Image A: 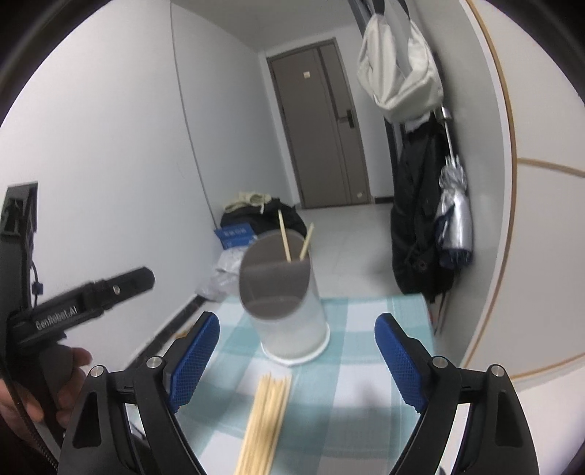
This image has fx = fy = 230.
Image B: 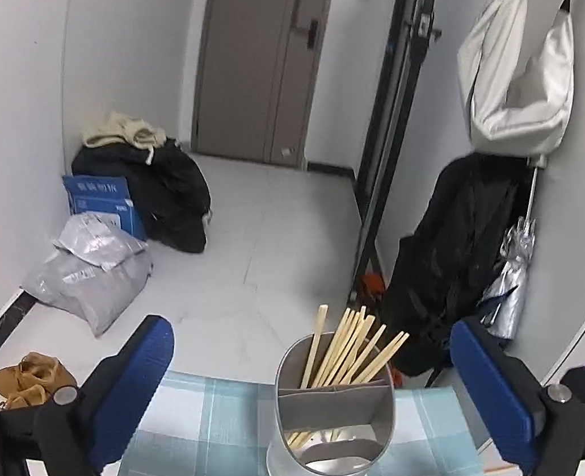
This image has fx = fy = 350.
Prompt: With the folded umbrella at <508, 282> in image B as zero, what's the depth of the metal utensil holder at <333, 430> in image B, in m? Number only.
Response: -0.147

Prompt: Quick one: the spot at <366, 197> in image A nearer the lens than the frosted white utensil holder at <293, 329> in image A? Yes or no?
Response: No

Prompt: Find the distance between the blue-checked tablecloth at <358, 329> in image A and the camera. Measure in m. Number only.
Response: 0.353

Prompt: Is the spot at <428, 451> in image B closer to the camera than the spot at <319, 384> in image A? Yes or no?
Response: No

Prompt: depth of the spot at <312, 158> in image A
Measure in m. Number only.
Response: 2.455

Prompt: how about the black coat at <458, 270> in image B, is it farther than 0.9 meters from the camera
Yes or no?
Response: No

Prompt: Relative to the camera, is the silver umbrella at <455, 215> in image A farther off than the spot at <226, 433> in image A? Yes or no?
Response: Yes

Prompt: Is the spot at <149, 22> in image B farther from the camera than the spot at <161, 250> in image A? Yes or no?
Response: Yes

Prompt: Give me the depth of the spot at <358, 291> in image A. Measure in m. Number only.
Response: 1.113

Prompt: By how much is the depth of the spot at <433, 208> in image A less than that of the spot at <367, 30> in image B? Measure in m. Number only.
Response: 1.621

